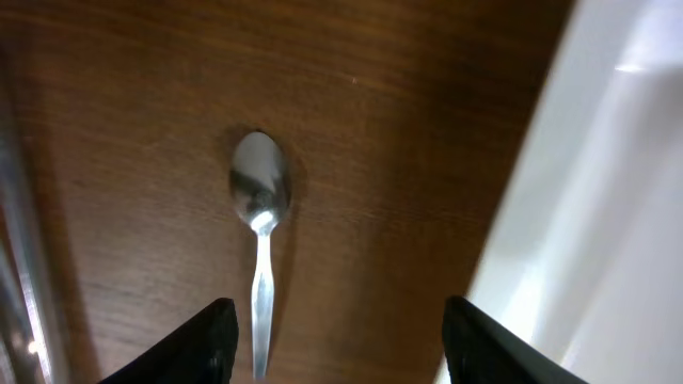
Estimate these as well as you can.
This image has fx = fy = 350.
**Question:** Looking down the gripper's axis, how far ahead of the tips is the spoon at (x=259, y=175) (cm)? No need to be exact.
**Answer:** 8

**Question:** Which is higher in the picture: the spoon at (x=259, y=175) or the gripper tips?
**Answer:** the spoon at (x=259, y=175)

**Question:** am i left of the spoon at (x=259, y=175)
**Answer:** no

